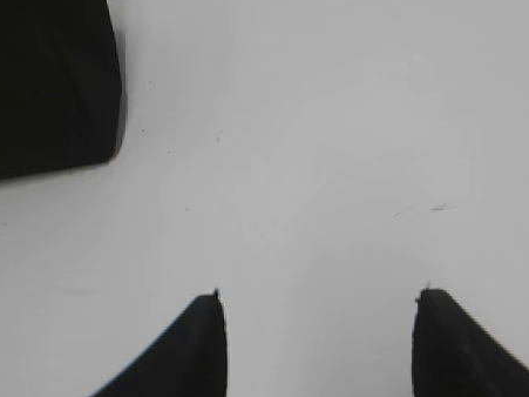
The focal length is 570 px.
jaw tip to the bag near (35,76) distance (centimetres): 29.3
